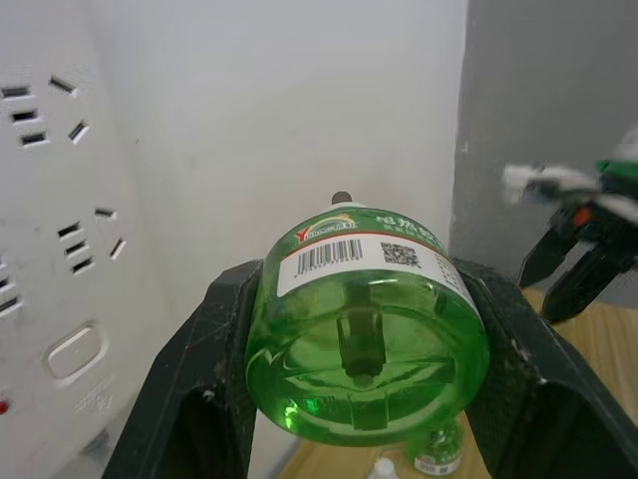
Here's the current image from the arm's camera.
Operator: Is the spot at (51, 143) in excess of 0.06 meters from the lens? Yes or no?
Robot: yes
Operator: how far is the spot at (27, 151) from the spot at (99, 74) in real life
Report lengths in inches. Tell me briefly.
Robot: Measured point to point, the spot at (99, 74) and the spot at (27, 151) are 1.5 inches apart.
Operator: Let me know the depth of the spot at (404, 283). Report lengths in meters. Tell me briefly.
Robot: In camera coordinates, the spot at (404, 283) has a depth of 0.063 meters.
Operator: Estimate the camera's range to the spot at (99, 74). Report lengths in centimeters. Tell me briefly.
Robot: The estimated depth of the spot at (99, 74) from the camera is 13.3 centimeters.
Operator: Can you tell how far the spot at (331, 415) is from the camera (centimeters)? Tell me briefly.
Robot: The spot at (331, 415) lies at roughly 7.6 centimeters from the camera.
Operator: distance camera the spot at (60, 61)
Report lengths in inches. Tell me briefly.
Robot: The range from the camera to the spot at (60, 61) is 4.7 inches.
